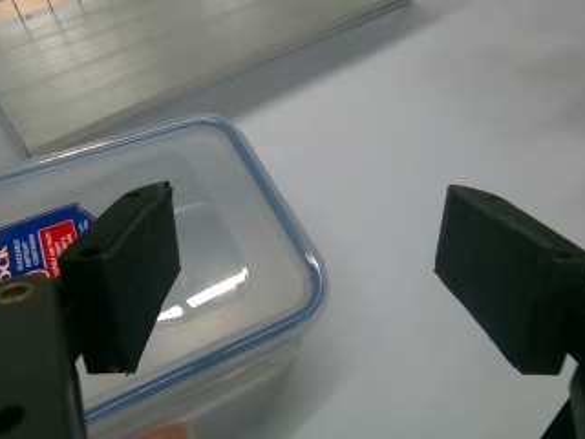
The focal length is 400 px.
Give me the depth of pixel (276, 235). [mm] 167 millimetres
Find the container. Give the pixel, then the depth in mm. (196, 183), 179 millimetres
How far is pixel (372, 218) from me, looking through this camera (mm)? 257 millimetres
